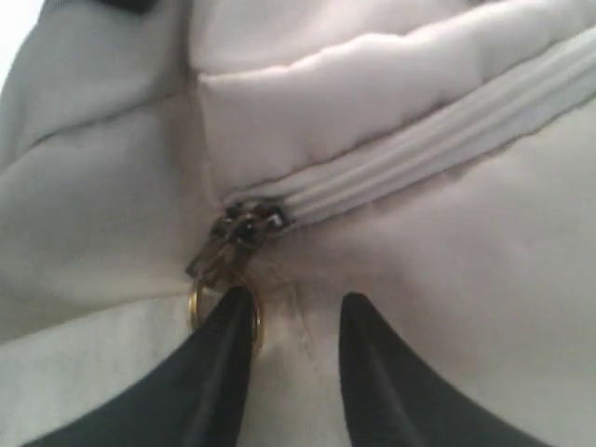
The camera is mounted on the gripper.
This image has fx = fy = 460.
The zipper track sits 0.074 metres from the gripper's fingertips.
